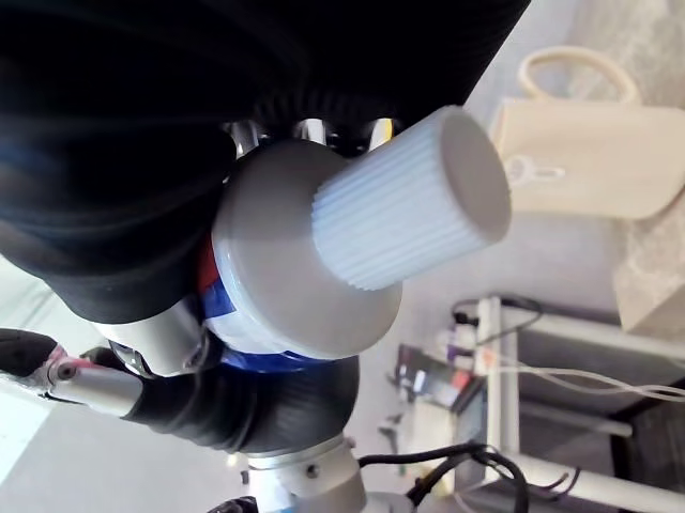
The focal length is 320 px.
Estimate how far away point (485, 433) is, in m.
0.76
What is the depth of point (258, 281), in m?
0.08
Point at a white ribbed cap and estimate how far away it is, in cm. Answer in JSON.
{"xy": [412, 199], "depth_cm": 6.8}
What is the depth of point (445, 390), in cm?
97.7
